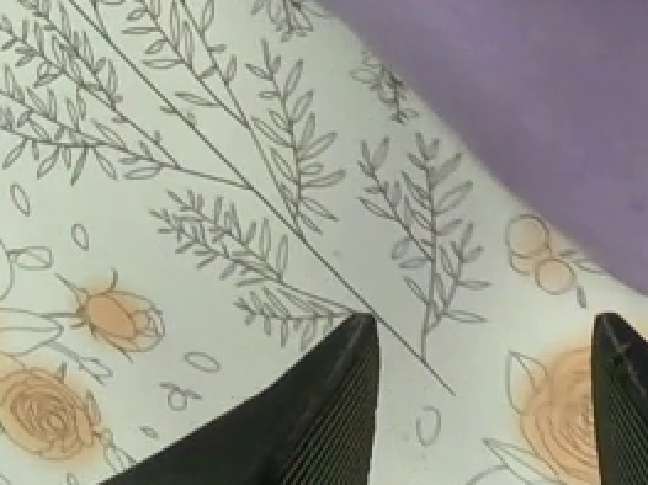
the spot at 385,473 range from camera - 0.23 metres
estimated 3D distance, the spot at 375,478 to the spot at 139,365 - 0.06 metres
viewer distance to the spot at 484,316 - 0.21 metres
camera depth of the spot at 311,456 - 0.10 metres
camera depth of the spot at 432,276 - 0.21 metres
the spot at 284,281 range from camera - 0.22 metres
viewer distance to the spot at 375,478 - 0.24 metres
